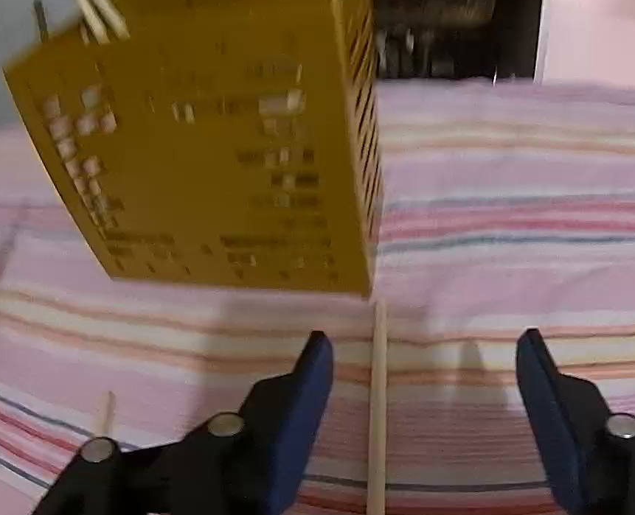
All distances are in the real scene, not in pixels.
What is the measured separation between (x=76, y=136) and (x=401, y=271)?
0.510 ft

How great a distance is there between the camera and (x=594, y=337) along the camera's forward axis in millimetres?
157

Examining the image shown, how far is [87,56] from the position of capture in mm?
138

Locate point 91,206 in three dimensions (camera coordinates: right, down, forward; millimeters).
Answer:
(-109, -21, 196)

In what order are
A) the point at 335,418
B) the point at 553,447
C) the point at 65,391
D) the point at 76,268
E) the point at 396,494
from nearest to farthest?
the point at 553,447
the point at 396,494
the point at 335,418
the point at 65,391
the point at 76,268

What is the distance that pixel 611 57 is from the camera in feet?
2.575

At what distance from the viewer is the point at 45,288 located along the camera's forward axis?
0.237m

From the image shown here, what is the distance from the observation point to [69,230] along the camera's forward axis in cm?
27.0

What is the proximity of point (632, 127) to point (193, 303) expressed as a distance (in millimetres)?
288

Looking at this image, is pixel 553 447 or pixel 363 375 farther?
pixel 363 375

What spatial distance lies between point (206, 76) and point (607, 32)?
3.228 feet

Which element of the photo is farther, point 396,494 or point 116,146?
point 116,146

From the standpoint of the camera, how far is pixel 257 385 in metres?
0.101

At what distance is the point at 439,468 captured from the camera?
139 mm

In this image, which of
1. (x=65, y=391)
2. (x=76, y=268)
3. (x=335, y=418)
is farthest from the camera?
(x=76, y=268)

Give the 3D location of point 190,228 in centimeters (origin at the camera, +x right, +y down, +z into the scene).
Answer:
(-5.5, -1.1, 19.1)

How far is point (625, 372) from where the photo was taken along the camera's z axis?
14.3 centimetres

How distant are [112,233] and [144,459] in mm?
147

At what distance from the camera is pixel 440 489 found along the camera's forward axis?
13.4cm

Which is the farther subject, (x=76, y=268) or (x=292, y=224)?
(x=76, y=268)

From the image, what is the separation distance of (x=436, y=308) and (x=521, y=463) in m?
0.075

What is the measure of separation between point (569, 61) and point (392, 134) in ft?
2.648

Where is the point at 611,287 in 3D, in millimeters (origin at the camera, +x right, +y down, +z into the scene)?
(128, 16, 170)
